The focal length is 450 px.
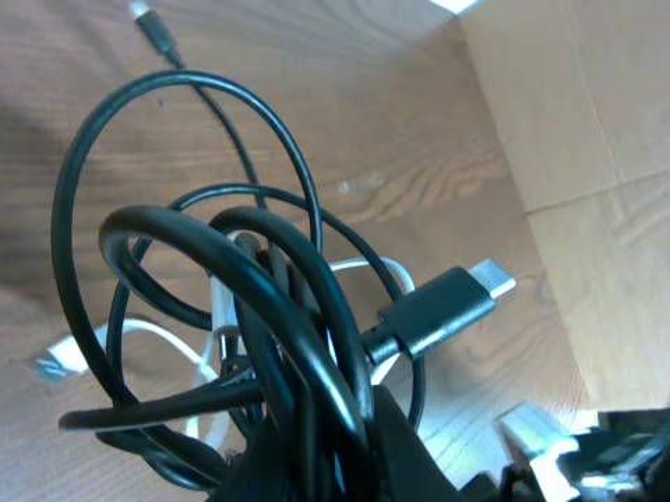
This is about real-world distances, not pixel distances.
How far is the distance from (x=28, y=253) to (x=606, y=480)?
338 mm

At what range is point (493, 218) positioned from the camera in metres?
0.75

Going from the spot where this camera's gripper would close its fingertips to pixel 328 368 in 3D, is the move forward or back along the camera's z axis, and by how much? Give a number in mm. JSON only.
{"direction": "back", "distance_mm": 25}

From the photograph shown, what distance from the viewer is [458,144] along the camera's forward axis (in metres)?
0.72

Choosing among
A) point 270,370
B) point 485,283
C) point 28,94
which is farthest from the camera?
point 28,94

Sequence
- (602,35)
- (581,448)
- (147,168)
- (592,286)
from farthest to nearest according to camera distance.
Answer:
(592,286), (602,35), (147,168), (581,448)

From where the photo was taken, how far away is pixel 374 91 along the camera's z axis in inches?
22.42

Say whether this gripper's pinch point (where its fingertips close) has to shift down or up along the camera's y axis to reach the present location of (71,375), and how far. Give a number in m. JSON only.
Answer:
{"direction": "down", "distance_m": 0.033}

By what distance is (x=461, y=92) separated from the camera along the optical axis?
2.613 ft

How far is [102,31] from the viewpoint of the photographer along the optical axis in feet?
1.01

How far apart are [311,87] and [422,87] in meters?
0.27

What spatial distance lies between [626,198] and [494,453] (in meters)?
0.50

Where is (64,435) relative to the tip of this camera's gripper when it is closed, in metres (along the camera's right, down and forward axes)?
(-0.139, 0.062, 0.138)

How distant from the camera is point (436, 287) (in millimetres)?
127

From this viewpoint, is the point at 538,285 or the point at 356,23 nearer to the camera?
the point at 356,23

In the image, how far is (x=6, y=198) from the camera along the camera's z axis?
24.1cm

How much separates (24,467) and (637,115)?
35.03 inches

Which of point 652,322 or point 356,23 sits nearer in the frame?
point 356,23

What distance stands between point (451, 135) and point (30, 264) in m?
0.61

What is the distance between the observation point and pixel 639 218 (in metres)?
0.76

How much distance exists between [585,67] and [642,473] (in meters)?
0.72

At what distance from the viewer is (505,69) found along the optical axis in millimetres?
844

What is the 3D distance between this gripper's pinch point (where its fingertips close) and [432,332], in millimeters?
39

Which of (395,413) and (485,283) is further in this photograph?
(485,283)

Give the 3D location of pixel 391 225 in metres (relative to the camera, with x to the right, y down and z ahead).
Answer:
(0.064, -0.029, 0.514)

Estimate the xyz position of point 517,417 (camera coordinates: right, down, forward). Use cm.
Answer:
(10.3, 9.4, 25.4)

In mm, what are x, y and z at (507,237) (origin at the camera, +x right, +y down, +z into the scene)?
(295, -23, 771)
